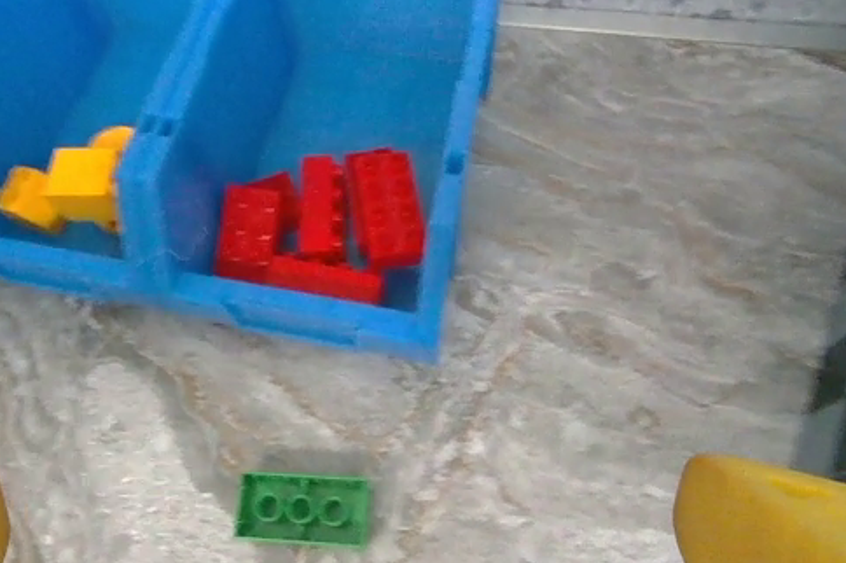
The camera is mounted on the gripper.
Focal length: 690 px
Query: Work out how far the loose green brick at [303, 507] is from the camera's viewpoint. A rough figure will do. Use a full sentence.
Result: The range from the camera to the loose green brick at [303, 507] is 0.33 m.
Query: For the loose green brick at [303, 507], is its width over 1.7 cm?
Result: yes
